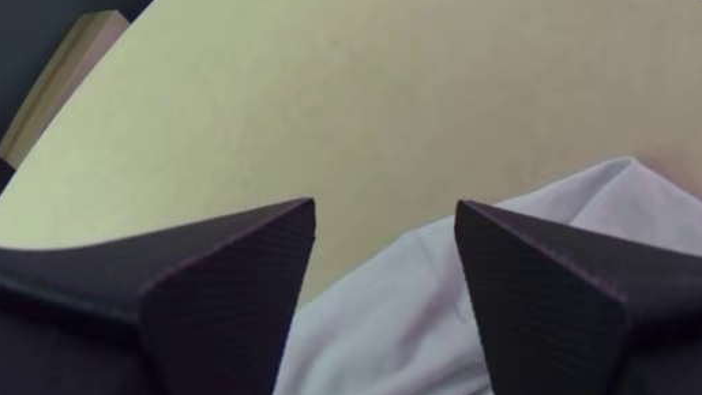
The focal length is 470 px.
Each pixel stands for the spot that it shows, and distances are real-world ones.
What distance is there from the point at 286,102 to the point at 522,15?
0.170m

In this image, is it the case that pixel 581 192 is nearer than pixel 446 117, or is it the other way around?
pixel 581 192

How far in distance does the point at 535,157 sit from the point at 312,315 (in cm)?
14.4

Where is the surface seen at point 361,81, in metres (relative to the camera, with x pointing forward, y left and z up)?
(0.299, -0.007, 0.076)

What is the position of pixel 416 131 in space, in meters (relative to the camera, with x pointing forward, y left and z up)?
(0.268, -0.038, 0.038)

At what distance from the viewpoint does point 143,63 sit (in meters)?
0.415

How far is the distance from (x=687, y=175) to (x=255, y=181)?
0.253m

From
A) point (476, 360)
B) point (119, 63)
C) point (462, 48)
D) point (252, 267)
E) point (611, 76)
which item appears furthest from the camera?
point (119, 63)

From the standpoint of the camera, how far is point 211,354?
0.065 m

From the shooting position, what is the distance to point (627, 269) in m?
0.053

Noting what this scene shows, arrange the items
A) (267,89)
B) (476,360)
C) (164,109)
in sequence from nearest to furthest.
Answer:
(476,360) < (267,89) < (164,109)

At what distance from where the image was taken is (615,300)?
1.76 inches

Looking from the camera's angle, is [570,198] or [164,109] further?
[164,109]

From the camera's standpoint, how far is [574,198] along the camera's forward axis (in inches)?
8.52

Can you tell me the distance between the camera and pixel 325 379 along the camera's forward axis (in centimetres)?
23.1

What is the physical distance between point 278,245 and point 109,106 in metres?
0.398

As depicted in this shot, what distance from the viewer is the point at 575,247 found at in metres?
0.065

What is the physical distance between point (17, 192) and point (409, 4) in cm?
45.1

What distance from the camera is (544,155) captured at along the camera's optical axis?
232 mm

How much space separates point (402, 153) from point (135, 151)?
0.231 meters

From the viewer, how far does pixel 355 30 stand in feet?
1.050

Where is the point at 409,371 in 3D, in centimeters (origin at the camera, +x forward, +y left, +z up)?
(21.7, -2.6, -8.6)

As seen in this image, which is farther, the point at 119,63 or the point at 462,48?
the point at 119,63
